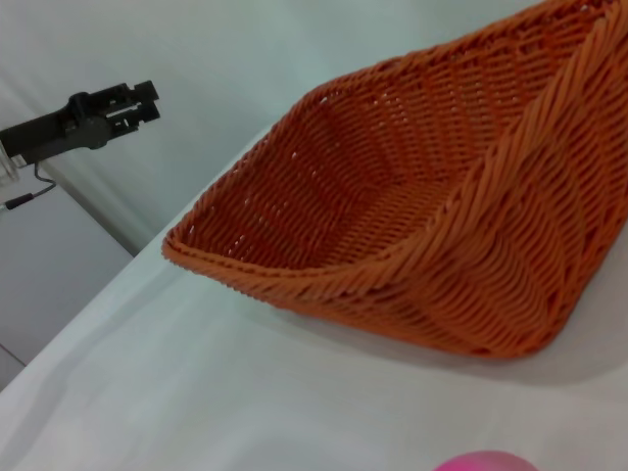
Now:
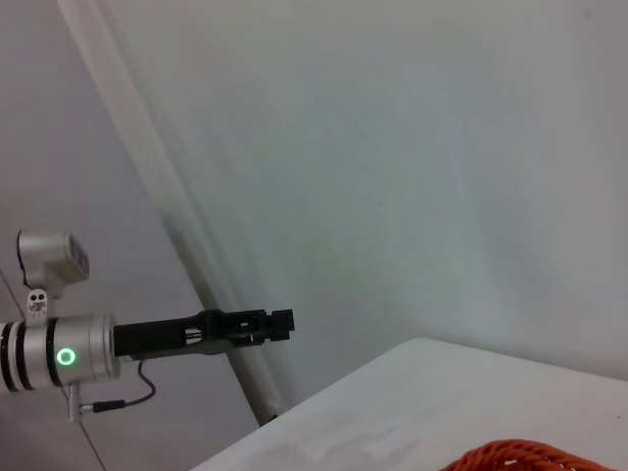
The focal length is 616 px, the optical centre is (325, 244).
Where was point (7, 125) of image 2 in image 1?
out of view
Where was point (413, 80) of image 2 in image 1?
out of view
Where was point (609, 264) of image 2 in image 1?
out of view
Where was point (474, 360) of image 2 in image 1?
hidden
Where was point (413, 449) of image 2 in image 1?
hidden
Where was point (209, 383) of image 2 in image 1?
[113, 263]
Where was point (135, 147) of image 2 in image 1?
out of view
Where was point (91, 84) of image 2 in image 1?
out of view
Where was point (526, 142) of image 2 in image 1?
out of view
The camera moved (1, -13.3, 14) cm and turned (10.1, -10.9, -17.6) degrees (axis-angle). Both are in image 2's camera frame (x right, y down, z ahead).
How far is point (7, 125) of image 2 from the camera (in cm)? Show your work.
In image 1: out of view, so can't triangulate
Depth ≈ 144.5 cm
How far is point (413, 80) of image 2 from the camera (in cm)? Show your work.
In image 1: out of view, so can't triangulate
Depth ≈ 59.9 cm
